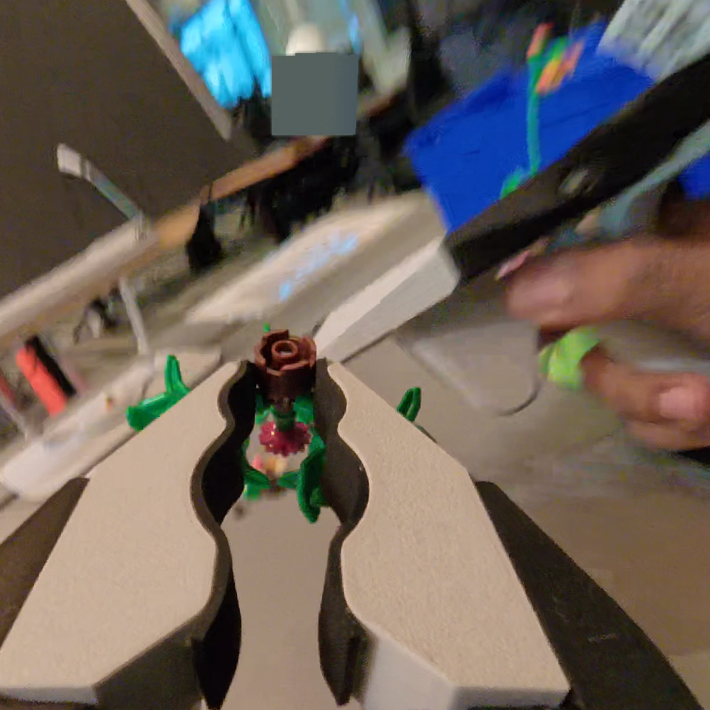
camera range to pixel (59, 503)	8 cm.
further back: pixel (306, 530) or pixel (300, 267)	Pixel (300, 267).
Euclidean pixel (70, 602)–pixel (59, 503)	2 cm.
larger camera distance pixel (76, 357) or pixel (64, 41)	Pixel (76, 357).
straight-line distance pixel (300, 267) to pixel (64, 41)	35 cm.
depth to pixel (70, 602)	7 cm.
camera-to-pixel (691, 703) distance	6 cm.
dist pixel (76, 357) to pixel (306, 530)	472 cm.
